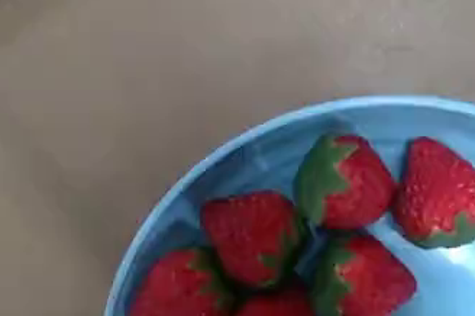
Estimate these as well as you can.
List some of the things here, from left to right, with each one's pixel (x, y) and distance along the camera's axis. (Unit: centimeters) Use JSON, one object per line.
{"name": "red strawberry", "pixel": [258, 237], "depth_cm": 17.6}
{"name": "red strawberry", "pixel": [341, 183], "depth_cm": 16.8}

